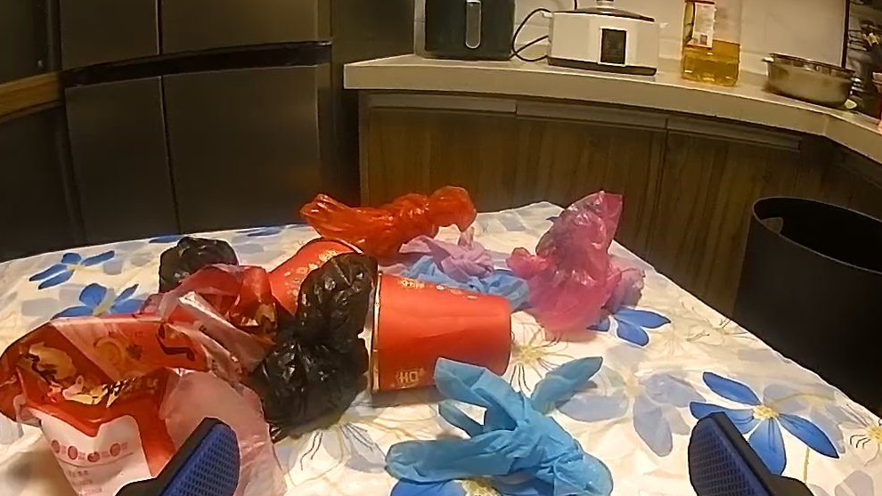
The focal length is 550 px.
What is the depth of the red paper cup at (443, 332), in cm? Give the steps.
Real size ~ 8.3 cm
Edges: (373, 332), (510, 332)
Apparent size = 510 - 373 = 137 px
Distance from the camera = focal length * real size / apparent size = 550 * 8.3 / 137 = 33.3 cm
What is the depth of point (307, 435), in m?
0.298
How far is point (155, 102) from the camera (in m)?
0.985
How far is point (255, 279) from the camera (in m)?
0.319
